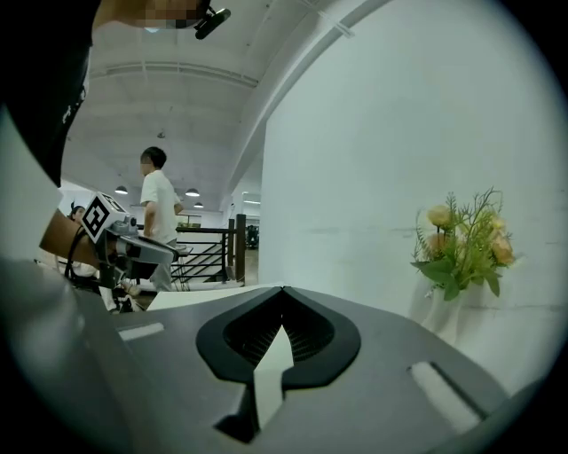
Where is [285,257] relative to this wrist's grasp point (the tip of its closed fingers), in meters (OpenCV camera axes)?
(0.009, 0.136, 0.624)

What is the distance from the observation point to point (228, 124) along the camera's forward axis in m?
2.642

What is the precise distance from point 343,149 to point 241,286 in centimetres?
216.8

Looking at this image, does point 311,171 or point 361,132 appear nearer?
point 361,132

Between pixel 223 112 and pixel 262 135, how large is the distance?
195.4 centimetres

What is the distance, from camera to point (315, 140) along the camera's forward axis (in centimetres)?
54.0

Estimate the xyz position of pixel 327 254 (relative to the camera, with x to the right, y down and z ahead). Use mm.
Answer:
(158, 115, 472)

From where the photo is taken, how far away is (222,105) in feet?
6.822

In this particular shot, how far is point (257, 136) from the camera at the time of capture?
141.6 centimetres

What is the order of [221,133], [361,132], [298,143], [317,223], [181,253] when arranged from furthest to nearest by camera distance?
[221,133]
[181,253]
[298,143]
[317,223]
[361,132]

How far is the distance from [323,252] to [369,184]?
0.285 m

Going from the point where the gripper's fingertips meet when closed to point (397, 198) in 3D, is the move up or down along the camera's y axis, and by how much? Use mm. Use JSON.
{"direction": "up", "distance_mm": 117}

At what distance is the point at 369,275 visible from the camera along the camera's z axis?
328 mm

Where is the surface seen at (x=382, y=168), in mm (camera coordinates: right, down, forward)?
(265, -152, 304)

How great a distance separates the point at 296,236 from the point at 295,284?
24.1cm

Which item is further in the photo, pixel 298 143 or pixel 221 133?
pixel 221 133

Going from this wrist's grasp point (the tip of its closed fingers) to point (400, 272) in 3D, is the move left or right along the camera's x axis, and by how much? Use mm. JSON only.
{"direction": "right", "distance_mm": 288}

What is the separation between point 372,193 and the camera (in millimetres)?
334

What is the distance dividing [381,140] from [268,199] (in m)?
0.778

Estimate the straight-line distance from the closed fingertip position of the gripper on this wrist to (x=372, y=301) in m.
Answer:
0.364

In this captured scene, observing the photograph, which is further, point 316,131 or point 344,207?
point 316,131

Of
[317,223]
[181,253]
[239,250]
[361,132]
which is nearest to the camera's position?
[361,132]

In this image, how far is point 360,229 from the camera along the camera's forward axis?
36.5 centimetres

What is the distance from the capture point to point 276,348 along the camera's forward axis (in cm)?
26.6

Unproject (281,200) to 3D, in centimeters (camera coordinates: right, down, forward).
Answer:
(-1.9, -13.6, 78.8)

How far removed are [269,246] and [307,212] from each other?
1.445 feet

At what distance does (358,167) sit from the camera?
1.207ft
